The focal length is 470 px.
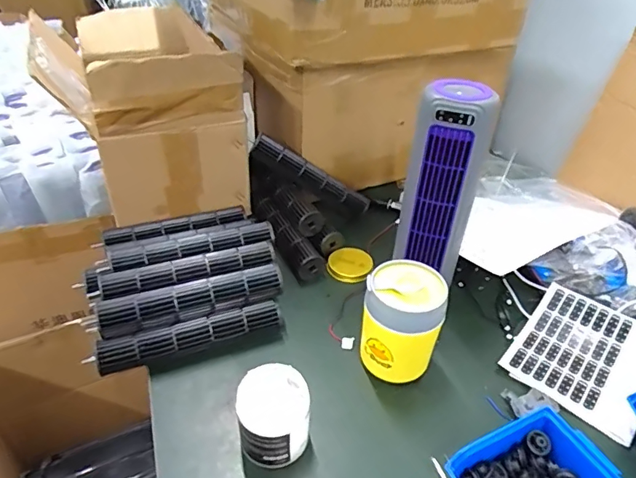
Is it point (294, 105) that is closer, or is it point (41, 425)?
point (294, 105)

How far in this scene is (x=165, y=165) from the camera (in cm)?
76.2

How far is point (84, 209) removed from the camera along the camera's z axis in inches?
46.73

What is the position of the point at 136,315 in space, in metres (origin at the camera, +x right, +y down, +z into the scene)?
(-0.224, 0.094, 0.582)

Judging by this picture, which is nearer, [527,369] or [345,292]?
[527,369]

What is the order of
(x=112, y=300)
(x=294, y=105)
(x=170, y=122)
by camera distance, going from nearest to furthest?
1. (x=112, y=300)
2. (x=170, y=122)
3. (x=294, y=105)

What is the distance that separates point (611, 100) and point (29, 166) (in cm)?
128.4

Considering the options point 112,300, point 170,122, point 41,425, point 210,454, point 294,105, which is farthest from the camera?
point 41,425

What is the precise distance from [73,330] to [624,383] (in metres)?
0.94

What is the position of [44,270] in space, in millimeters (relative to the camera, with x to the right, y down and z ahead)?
(-735, 85, 1270)

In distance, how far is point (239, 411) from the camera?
0.49 m

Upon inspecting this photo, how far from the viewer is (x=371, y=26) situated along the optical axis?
2.448 feet

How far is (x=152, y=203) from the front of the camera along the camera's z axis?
79.4 cm

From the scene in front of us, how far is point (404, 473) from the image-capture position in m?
0.50

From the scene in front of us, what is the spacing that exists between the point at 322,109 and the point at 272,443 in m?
0.57

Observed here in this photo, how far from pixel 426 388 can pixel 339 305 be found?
0.18 meters

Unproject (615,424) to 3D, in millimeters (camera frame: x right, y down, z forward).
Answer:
(343, 213, 545)

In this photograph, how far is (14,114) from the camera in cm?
138.1

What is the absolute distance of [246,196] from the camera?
854 millimetres

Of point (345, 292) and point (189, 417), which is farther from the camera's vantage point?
point (345, 292)

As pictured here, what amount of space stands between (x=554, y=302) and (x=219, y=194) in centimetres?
56.1

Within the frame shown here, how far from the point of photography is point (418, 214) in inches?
23.74

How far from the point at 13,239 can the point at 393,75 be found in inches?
40.14
